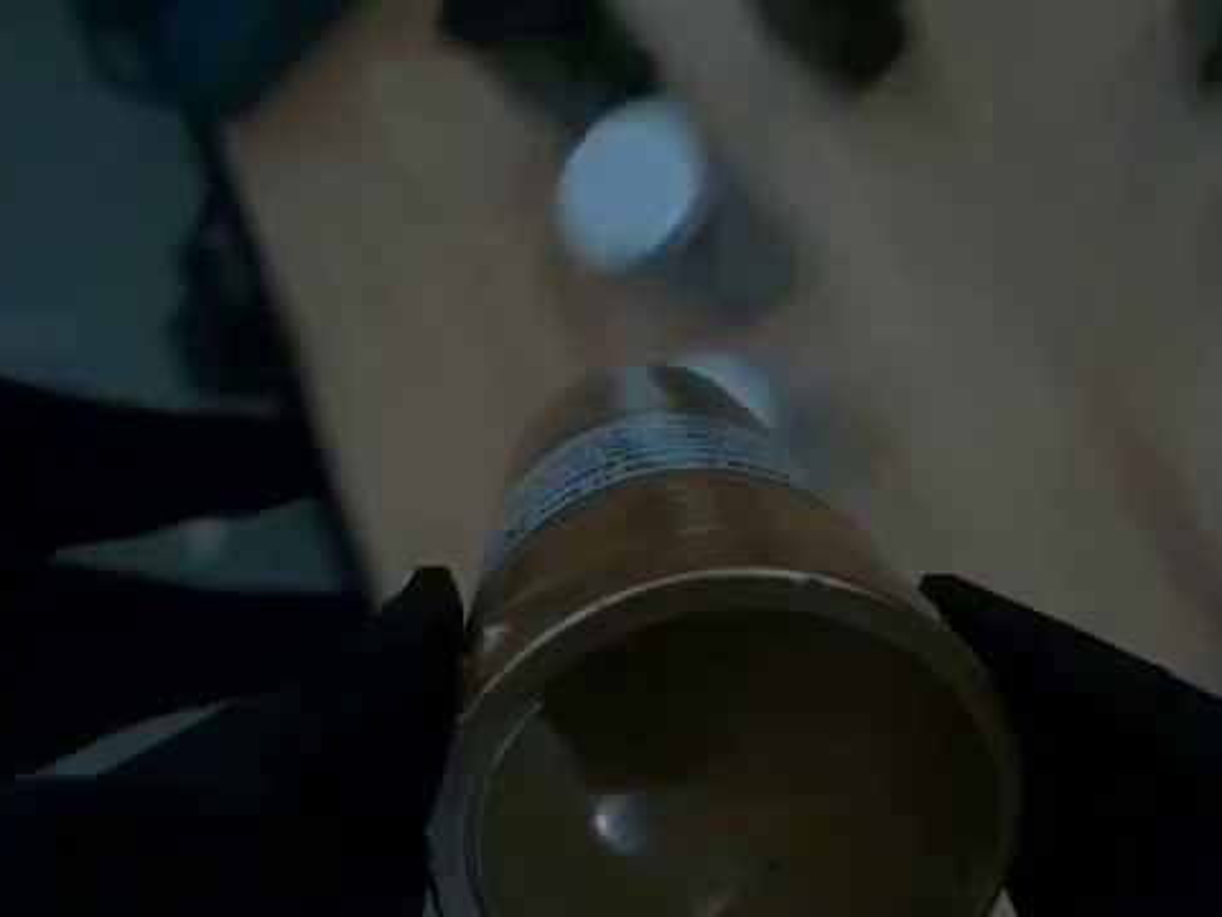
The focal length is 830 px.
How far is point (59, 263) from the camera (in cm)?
128.7
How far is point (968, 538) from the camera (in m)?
0.310
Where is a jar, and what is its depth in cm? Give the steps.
Location: (719, 689)
Edges: (472, 640), (961, 640)
Size in pixels = 961 − 472 = 489 px
Physical size ≈ 4.7 cm
Depth = focal length × physical size ÷ size in pixels = 830 × 4.7 ÷ 489 = 8.0 cm
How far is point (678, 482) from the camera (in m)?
0.093
